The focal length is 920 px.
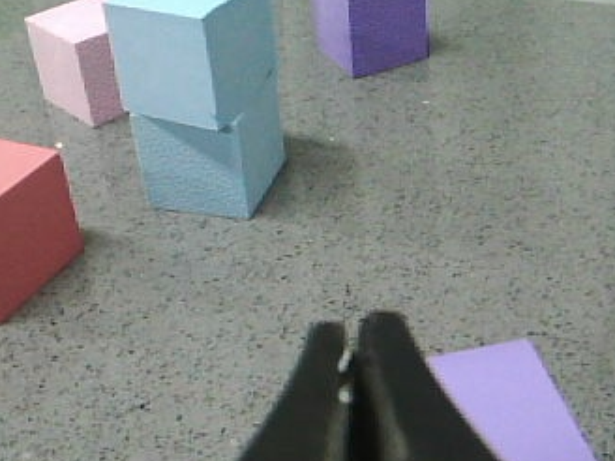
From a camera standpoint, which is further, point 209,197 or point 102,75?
point 102,75

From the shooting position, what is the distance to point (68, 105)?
1.987 ft

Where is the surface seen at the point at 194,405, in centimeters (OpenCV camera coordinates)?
(-4.6, 7.1, 39.3)

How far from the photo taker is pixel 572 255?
450mm

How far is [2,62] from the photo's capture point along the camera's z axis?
0.686m

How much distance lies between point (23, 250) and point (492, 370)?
0.240m

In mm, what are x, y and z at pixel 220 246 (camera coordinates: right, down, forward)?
(-45, 8, 479)

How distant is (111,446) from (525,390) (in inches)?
6.66

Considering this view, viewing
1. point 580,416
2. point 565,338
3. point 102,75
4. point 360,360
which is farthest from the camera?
point 102,75

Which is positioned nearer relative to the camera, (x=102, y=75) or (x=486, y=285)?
(x=486, y=285)

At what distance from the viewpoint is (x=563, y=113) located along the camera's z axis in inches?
22.12

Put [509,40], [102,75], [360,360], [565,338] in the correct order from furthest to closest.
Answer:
[509,40] > [102,75] > [565,338] > [360,360]

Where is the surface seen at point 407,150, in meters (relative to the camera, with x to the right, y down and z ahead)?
(0.059, -0.047, 0.542)

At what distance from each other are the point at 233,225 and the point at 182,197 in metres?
0.033

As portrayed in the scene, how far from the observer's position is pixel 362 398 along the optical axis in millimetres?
96

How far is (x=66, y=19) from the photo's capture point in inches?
23.21

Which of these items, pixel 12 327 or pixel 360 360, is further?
pixel 12 327

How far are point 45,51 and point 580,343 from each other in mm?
380

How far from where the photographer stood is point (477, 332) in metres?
0.413

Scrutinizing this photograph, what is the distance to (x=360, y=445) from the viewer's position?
0.098 metres

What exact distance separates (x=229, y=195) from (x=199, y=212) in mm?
24

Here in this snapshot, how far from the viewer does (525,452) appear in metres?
0.282

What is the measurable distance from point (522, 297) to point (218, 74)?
0.178 metres
